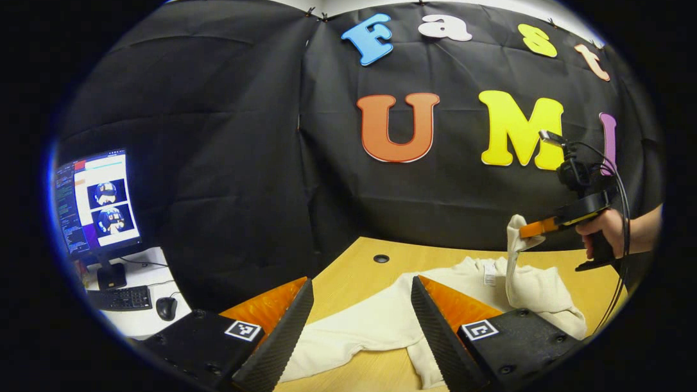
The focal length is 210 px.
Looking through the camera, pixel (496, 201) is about 55.5 cm away.
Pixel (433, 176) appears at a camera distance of 65.0 cm.
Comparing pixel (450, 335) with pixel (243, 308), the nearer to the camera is pixel (450, 335).
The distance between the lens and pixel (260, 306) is 9.3 cm.
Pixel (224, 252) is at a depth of 69.4 cm.
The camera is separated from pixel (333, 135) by 76.4 cm.
